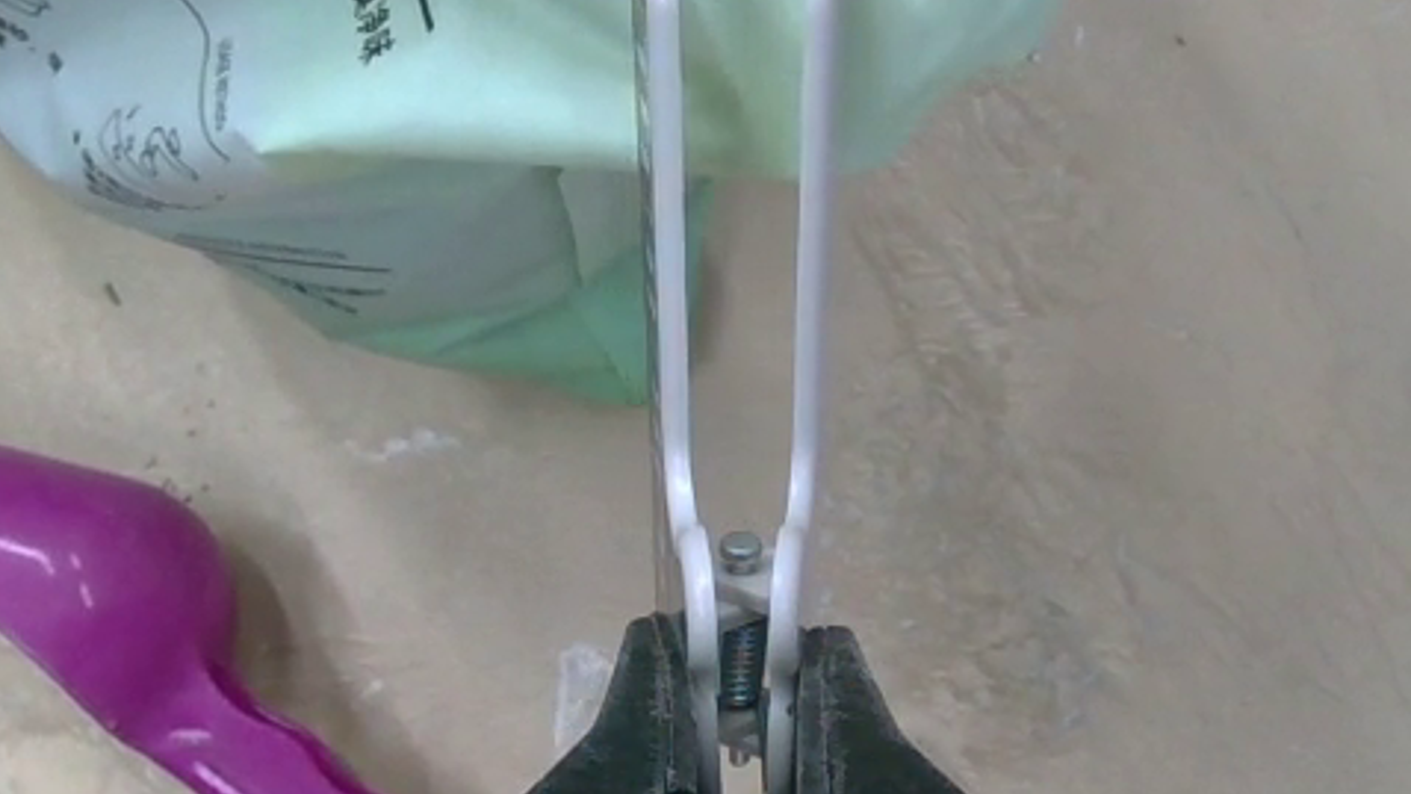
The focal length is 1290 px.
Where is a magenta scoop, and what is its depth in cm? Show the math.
Location: (78, 559)
Endpoints: (59, 682), (190, 511)
Apparent size = √((190 − 59)² + (682 − 511)²) = 215 px
True size ≈ 4.6 cm
Distance from the camera = focal length × true size / apparent size = 1290 × 4.6 / 215 = 27.6 cm
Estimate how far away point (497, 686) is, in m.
0.315
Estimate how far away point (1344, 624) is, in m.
0.301
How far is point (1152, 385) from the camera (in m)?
0.312
